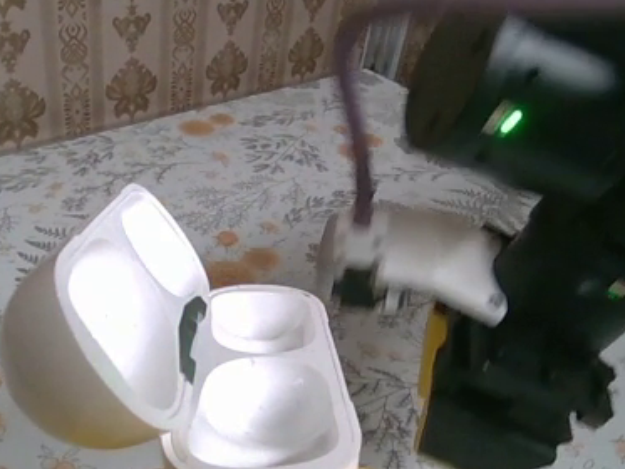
So which is further, pixel (163, 49) or pixel (525, 46)?
pixel (163, 49)
pixel (222, 118) vs pixel (22, 84), which is further away
pixel (222, 118)
What is the depth value of pixel (392, 319)?
roughly 52.8 cm
What is the depth value of pixel (478, 99)?
roughly 20.0 cm
Depth estimate for pixel (77, 250), please.
roughly 6.5 cm
Measure the straight-line distance from pixel (525, 46) to pixel (478, 99).
roughly 1.9 cm
